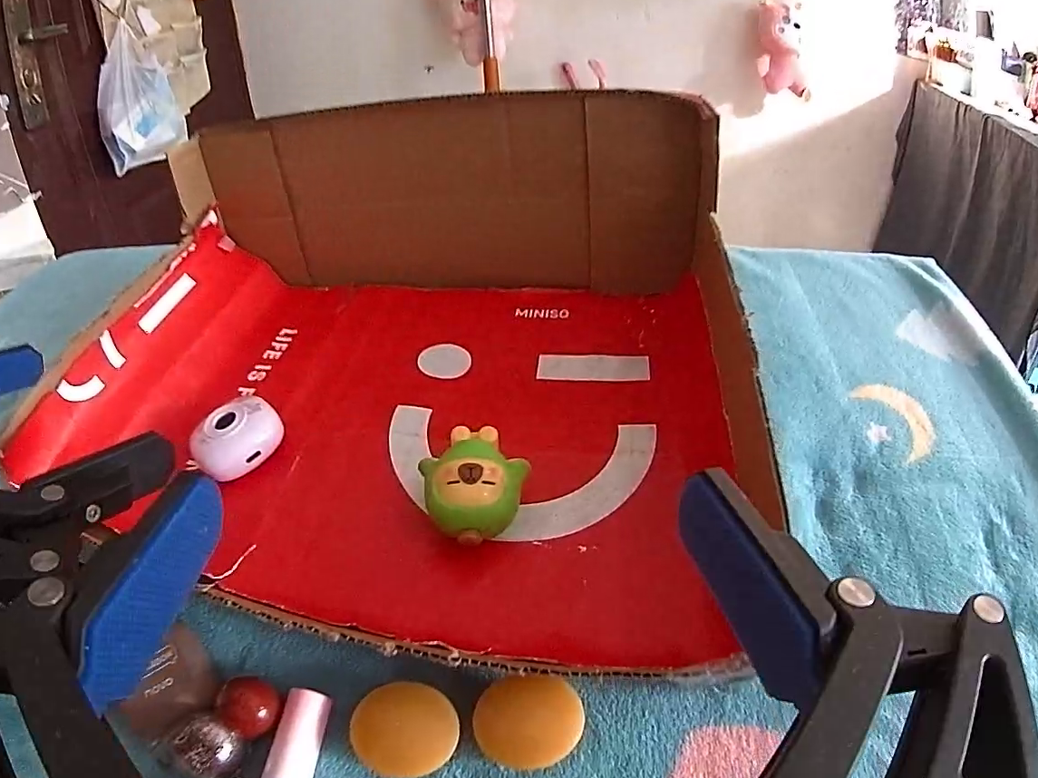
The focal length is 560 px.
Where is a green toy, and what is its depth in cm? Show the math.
Pixel: (474, 489)
Edges: (443, 454), (510, 523)
Apparent span = sqrt((510 - 443)**2 + (523 - 454)**2) = 96 px
Actual span ~ 4.0 cm
Depth = focal length * actual span / apparent span = 560 * 4.0 / 96 = 23.3 cm
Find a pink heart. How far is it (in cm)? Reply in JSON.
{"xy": [726, 755], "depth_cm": 13.3}
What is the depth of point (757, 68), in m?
1.12
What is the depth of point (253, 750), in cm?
15.2
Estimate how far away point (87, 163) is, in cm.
90.2
